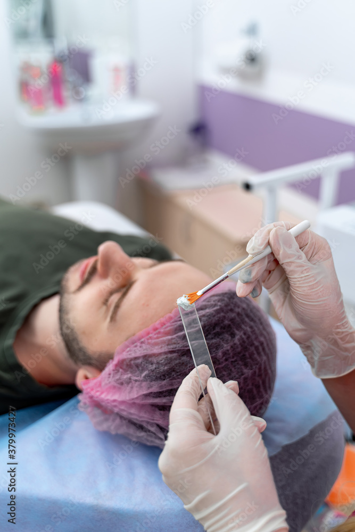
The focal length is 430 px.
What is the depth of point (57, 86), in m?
2.46
